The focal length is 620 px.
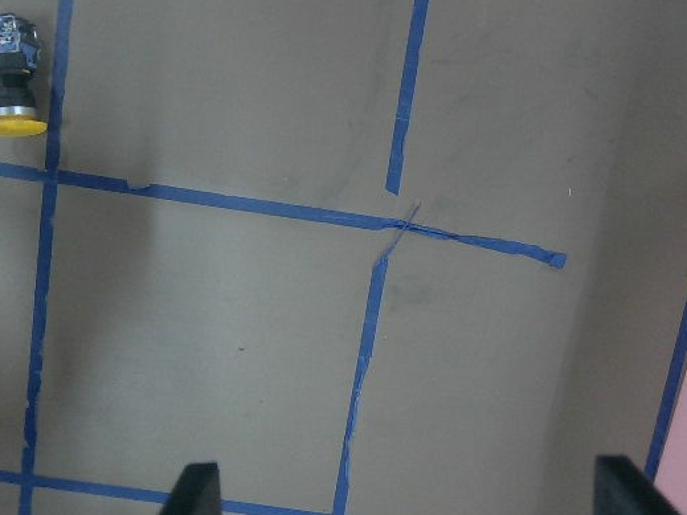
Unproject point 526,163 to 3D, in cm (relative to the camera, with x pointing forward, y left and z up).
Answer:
(43.9, -13.1, 6.8)

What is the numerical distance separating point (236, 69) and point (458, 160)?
0.169 meters

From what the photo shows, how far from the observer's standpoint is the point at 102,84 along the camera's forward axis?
1.420ft

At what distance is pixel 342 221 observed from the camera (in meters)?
0.446

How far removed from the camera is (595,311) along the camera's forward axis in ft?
1.495

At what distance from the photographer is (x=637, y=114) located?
1.420 ft

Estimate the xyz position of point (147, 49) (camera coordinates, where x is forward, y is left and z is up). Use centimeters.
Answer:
(42.8, 13.6, 14.4)

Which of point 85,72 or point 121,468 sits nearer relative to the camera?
point 85,72

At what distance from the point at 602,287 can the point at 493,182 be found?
11.5 centimetres

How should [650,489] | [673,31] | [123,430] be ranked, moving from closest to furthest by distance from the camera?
[650,489]
[673,31]
[123,430]

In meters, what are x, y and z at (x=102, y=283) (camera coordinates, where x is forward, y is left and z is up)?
(0.454, 0.176, -0.019)

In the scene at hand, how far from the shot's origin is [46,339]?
1.513 feet

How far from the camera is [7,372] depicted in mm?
465

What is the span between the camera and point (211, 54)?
16.87 inches

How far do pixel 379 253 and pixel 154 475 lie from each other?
24.4 cm

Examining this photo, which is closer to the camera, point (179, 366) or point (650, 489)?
point (650, 489)

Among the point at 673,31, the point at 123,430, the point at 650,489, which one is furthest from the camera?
the point at 123,430

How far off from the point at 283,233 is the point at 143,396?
164 mm

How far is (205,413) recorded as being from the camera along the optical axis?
470 millimetres

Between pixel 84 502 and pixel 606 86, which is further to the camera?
pixel 84 502

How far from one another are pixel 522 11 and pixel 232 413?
0.360m

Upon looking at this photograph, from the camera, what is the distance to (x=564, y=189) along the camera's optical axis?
442mm

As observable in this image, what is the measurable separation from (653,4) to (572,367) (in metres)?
0.266
